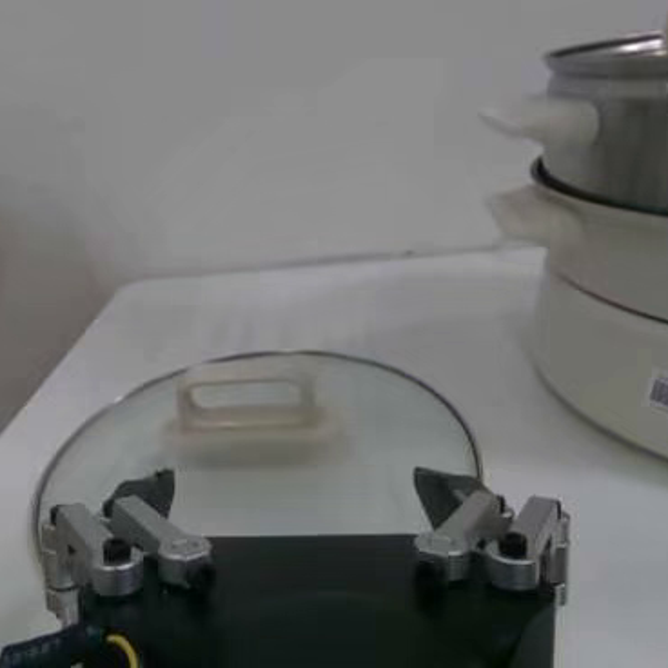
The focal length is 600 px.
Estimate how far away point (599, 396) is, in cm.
36.3
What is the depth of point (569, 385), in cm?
39.1
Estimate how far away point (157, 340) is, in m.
0.60
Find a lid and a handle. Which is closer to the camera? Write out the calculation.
Lid: pixel (293, 436), depth ≈ 37.8 cm
Handle: pixel (556, 122), depth ≈ 32.2 cm
Compare the depths: 32.2 < 37.8
Closer: handle
